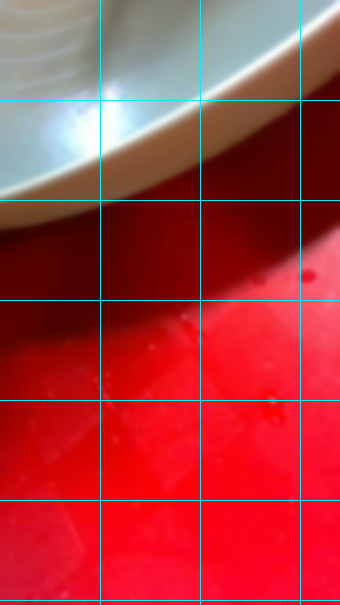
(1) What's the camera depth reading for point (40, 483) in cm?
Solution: 7.3cm
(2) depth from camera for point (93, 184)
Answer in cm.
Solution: 7.7cm
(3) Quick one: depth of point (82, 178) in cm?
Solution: 7.4cm
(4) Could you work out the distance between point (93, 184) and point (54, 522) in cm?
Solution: 4.8cm
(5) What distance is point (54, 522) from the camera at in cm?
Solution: 7.1cm
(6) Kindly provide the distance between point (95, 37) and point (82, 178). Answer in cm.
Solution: 4.3cm
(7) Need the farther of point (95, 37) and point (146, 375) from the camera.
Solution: Point (95, 37)
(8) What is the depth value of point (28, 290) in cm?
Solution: 8.5cm
